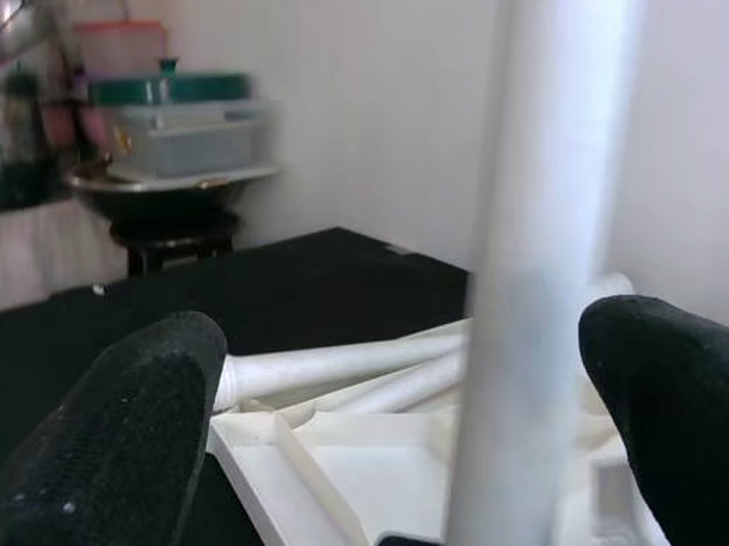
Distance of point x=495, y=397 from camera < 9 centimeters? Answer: No.
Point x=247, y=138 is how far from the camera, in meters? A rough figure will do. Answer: 1.00
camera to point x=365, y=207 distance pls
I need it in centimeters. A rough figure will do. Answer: 90
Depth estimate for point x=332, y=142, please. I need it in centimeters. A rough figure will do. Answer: 90
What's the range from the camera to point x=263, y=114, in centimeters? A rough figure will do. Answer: 99
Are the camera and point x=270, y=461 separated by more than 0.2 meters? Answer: Yes.
